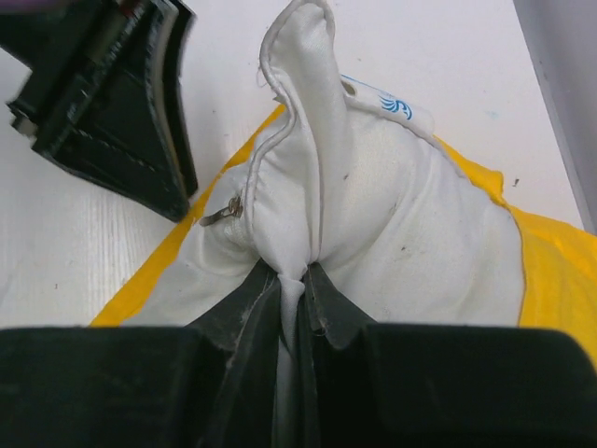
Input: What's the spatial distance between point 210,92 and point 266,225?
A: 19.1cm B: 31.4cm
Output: B
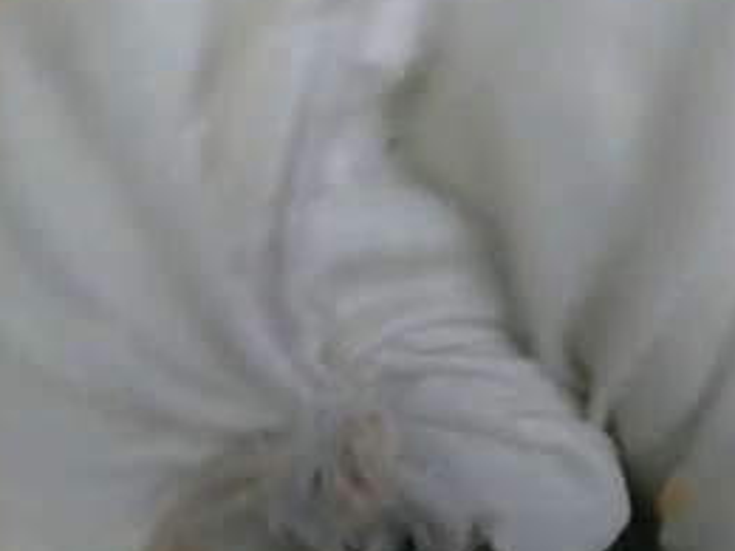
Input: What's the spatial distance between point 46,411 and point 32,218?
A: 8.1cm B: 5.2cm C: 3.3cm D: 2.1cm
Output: D
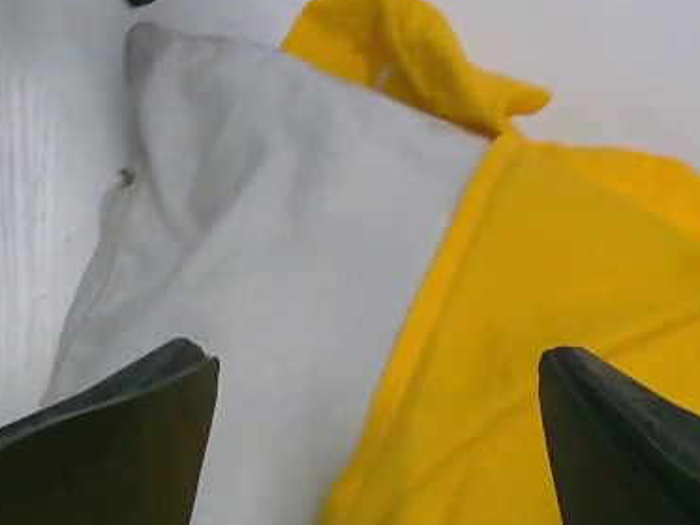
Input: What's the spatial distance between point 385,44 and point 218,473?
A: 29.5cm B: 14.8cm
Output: A
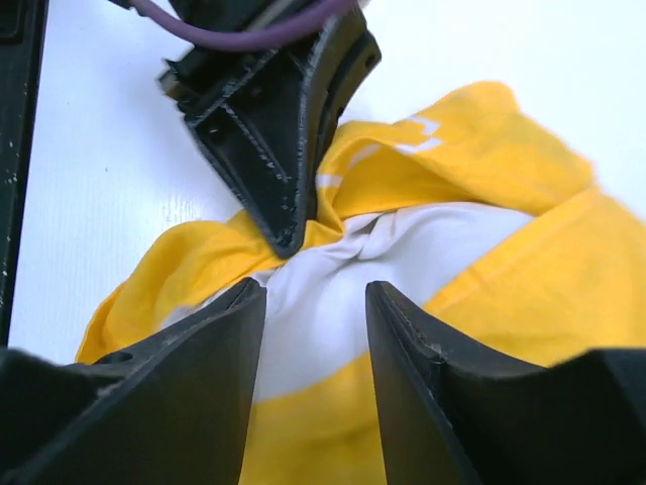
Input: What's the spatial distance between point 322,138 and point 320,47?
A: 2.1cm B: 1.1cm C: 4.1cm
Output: C
